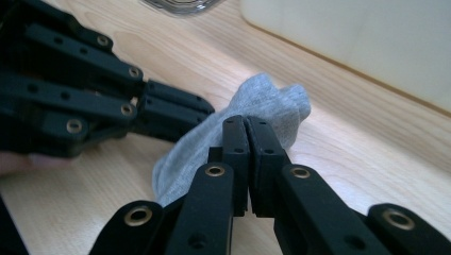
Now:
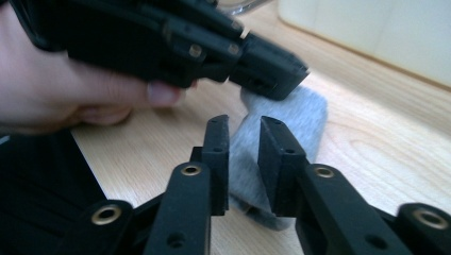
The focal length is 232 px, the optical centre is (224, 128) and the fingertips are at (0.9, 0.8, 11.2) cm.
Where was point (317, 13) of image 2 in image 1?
[283, 15]
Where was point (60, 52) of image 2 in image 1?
out of view
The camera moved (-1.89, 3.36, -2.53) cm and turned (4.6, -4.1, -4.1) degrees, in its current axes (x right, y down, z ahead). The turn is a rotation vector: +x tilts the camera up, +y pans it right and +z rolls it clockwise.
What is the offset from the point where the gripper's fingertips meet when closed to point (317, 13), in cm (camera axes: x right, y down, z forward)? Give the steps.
In image 1: (283, 15)
Lens distortion: small
Corrected for the turn = (283, 15) rotated by (-4.6, 4.1, 4.1) degrees = (306, 40)
Shift in y = 40 - 13 = 27 px
Pixels from centre = 40 - 128 = -88 px
Depth = (focal length * move down - pixels from centre * move ahead) / shift = (232 * 3.36 - (-88) * (-2.53)) / 27 = (779.52 - 222.64) / 27 = 556.88 / 27 = 20.6 cm
Right of the camera ~ 8.4 cm
Down from the camera ~ -10.3 cm
From the fingertips = (right, down, depth) - fingertips = (8.4, -10.3, 20.6) - (0.9, 0.8, 11.2) = (7.5, -11.1, 9.4) cm
If I closed now, would that point be between the fingertips? no
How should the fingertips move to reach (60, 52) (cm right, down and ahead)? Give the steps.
In image 1: out of view, so can't triangulate
Depth ~ 9.9 cm
Right of the camera = (x - centre x) * depth / focal length = (60 - 224) * 9.9 / 232 = -7.0 cm
Down from the camera = (y - centre y) * depth / focal length = (52 - 128) * 9.9 / 232 = -3.2 cm
From the fingertips = (right, down, depth) - fingertips = (-7.0, -3.2, 9.9) - (0.9, 0.8, 11.2) = (-7.9, -4.0, -1.3) cm
If I closed now, would that point be between the fingertips? no
